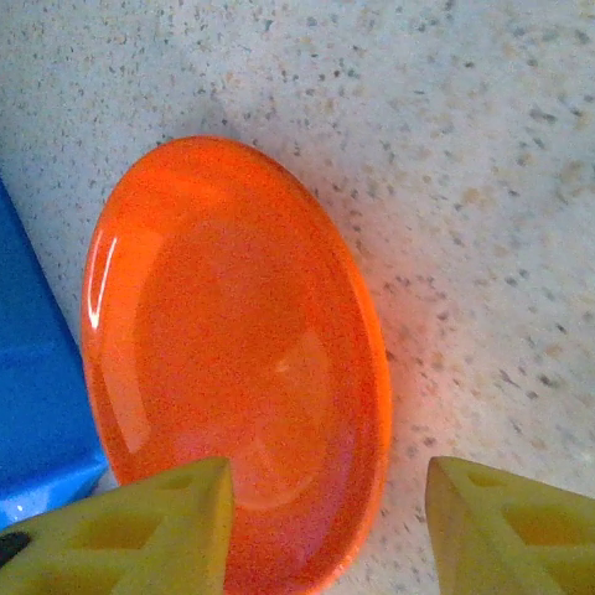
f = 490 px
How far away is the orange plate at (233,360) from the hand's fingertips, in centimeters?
8.0 cm

